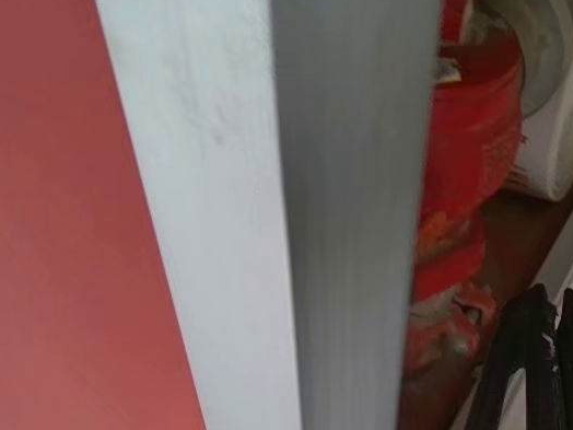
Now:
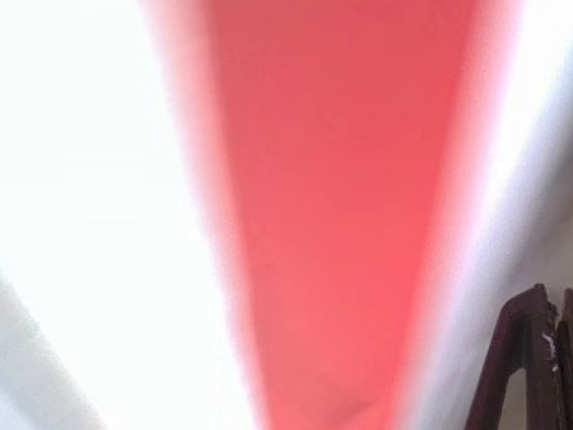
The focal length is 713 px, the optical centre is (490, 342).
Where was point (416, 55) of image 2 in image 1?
out of view
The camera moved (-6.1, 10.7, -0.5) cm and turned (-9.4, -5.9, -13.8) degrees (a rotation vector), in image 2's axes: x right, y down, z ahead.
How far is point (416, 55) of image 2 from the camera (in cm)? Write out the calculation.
Match in image 1: out of view, so can't triangulate
Depth ≈ 24.9 cm
